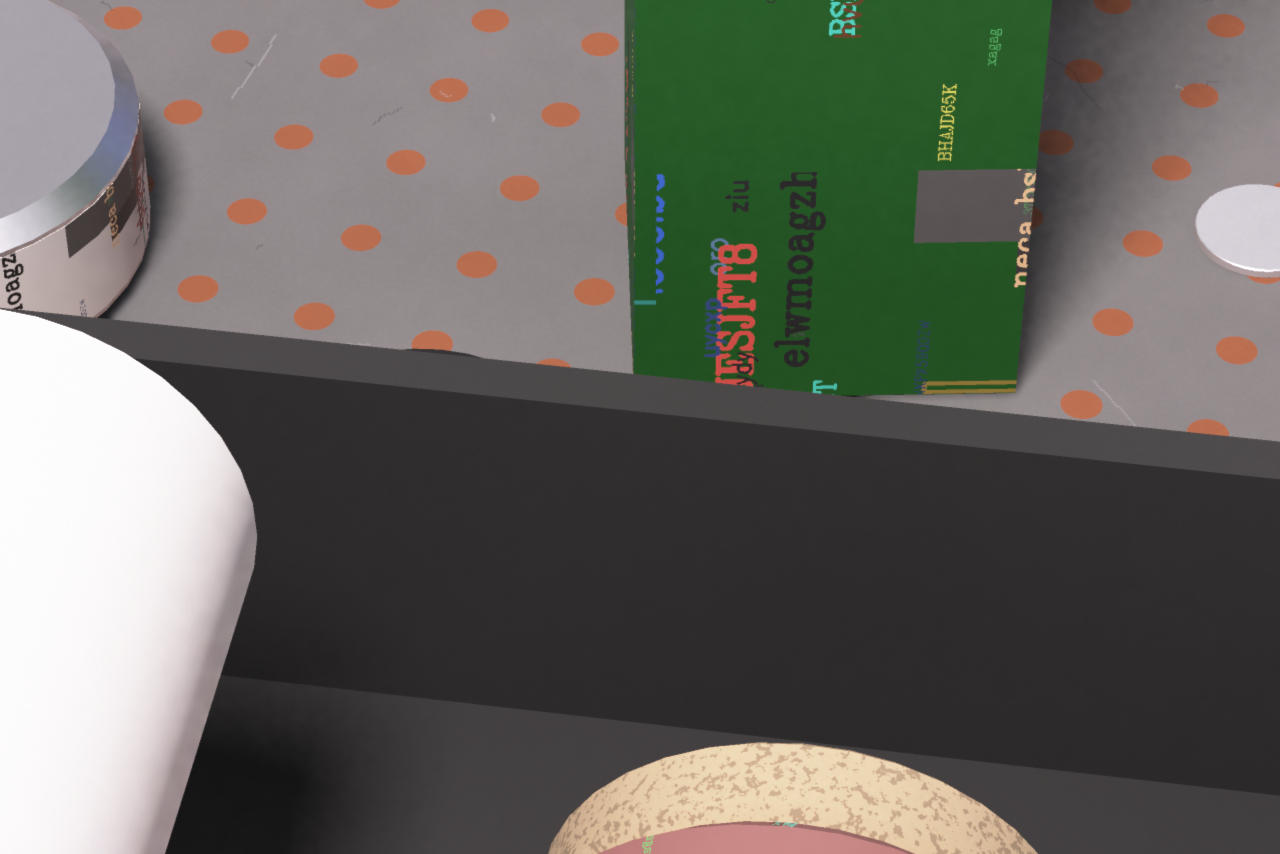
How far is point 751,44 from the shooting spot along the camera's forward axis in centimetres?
67.7

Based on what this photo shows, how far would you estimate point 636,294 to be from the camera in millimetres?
715

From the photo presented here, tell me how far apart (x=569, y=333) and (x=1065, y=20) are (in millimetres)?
137

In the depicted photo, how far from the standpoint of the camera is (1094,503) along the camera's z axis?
0.62 m

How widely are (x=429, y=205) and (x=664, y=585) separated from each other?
14.8cm

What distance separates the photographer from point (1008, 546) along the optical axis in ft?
2.07

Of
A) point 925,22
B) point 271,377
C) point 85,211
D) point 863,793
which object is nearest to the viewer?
point 863,793

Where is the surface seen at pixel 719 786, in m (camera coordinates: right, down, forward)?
(0.011, 0.050, 0.558)

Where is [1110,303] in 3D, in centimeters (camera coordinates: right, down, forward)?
(8.8, -2.3, 75.3)

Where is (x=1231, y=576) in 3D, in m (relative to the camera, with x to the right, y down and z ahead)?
(0.093, 0.023, 0.629)

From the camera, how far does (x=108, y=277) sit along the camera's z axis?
2.433ft

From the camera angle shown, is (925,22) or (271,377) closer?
(271,377)

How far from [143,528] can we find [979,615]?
163 mm

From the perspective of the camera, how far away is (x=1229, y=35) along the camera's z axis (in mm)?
812

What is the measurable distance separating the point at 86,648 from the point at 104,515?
2.2cm

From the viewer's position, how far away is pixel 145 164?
757mm

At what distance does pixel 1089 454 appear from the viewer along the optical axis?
617 millimetres

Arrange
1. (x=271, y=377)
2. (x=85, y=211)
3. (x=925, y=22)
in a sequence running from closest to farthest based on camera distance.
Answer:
1. (x=271, y=377)
2. (x=925, y=22)
3. (x=85, y=211)

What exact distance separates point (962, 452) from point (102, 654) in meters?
0.16

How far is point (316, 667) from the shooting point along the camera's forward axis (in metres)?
0.68

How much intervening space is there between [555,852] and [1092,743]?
12.0 cm

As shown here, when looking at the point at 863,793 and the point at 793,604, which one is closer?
the point at 863,793

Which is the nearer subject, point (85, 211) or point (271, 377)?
point (271, 377)
